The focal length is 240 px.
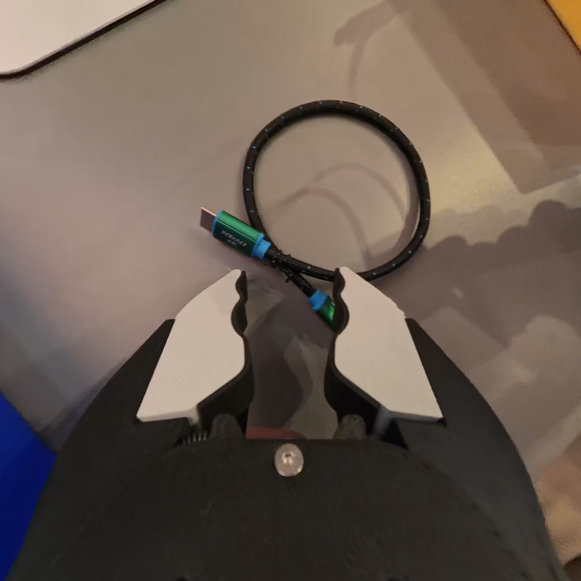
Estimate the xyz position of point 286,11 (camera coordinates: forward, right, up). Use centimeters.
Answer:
(16.9, -0.3, 19.4)

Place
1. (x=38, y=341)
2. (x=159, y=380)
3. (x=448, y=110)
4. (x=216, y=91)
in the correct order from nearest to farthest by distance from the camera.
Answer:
(x=159, y=380) < (x=38, y=341) < (x=216, y=91) < (x=448, y=110)

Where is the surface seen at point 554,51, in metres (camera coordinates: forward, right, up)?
(0.199, 0.216, 0.196)

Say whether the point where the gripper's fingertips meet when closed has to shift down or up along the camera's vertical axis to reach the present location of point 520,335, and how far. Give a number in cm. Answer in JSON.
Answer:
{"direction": "down", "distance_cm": 4.2}

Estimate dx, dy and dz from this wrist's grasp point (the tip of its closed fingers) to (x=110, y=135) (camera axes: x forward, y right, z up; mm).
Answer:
(4, -109, 83)

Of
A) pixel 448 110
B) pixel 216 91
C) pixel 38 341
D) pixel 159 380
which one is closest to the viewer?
pixel 159 380

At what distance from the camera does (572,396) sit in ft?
0.585

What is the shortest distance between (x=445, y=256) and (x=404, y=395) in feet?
0.473

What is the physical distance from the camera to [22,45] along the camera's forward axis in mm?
140

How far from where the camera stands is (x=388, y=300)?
0.329 ft

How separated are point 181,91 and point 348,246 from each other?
14.6cm

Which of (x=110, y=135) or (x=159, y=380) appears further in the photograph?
(x=110, y=135)

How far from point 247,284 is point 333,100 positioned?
0.136 metres

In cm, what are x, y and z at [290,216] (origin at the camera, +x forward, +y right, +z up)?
(16.0, 0.0, 4.8)

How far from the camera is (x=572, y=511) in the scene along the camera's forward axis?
195 millimetres

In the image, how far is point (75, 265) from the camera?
0.139m

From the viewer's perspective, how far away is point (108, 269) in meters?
0.142

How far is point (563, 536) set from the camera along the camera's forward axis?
19.1 cm

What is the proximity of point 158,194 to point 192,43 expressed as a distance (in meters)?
0.103

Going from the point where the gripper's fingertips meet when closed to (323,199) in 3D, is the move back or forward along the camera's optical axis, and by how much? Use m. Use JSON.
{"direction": "forward", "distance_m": 0.021}

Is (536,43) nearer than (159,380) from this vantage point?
No

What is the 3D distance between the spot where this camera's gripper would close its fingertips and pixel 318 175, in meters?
0.073

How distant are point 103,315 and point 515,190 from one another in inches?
11.63

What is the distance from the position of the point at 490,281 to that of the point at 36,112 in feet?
1.019

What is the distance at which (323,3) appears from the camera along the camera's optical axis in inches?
6.84

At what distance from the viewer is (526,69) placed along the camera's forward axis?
19.4cm
